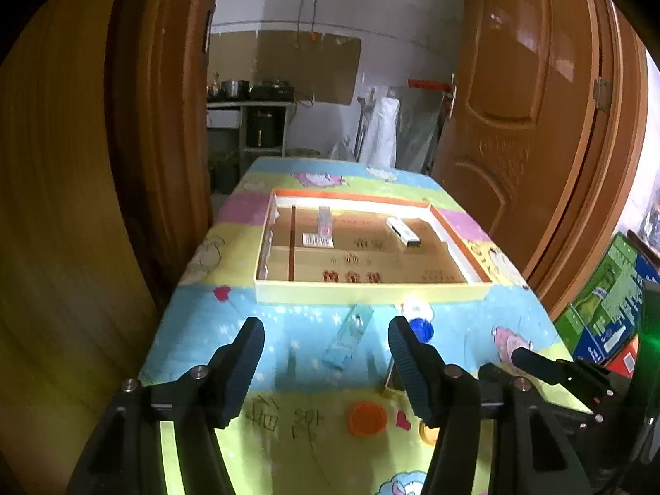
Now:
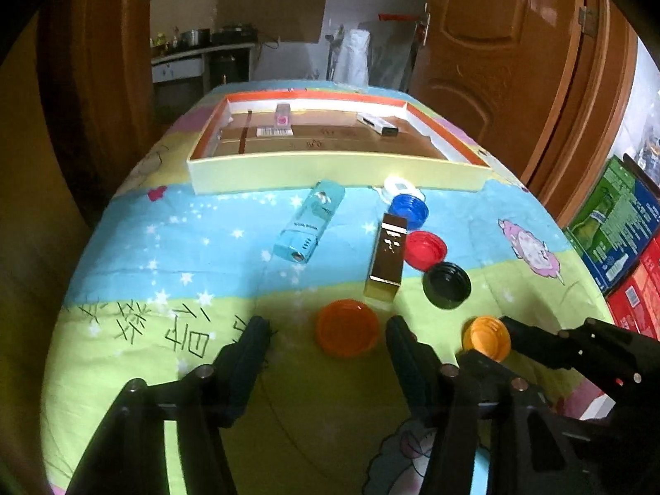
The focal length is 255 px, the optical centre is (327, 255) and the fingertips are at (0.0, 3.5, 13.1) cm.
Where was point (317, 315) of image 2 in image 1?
[349, 409]
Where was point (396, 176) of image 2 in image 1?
[413, 298]
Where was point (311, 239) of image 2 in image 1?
[348, 355]
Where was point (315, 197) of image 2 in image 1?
[352, 320]
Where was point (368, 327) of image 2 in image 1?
[381, 419]
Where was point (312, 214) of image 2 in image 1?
[349, 335]
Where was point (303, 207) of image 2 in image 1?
[343, 330]
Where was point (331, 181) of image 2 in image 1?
[363, 304]
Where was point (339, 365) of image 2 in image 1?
[361, 441]
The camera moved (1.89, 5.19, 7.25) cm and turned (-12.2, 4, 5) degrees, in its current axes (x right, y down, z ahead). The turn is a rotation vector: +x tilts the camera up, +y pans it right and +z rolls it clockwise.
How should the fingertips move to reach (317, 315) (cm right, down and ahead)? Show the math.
In image 1: (349, 409)
Lens distortion: too large to triangulate
Depth by eye ≈ 13.2 cm
Right of the camera = (x − centre x) × depth / focal length = (317 − 327) × 13.2 / 255 = -0.5 cm
Down from the camera = (y − centre y) × depth / focal length = (315 − 255) × 13.2 / 255 = 3.1 cm
Offset = (right, down, depth) − fingertips = (-0.5, 3.1, 13.2) − (0.0, 3.5, 13.1) = (-0.5, -0.4, 0.1) cm
Between the fingers? yes
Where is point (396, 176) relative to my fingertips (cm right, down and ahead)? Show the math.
In image 1: (413, 298)
Lens distortion: too large to triangulate
Depth by eye ≈ 21.5 cm
Right of the camera ≈ 6.2 cm
Down from the camera ≈ -7.1 cm
Offset = (right, down, depth) − fingertips = (6.2, -7.1, 21.5) − (0.0, 3.5, 13.1) = (6.2, -10.6, 8.4) cm
Between the fingers? no
